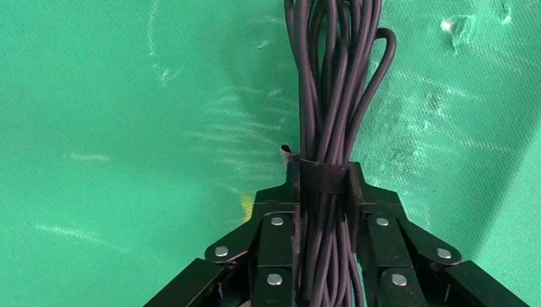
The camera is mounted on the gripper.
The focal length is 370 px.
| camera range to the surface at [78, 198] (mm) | 184 |
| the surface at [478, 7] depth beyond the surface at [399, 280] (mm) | 61 |
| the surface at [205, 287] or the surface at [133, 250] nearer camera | surface at [205, 287] |
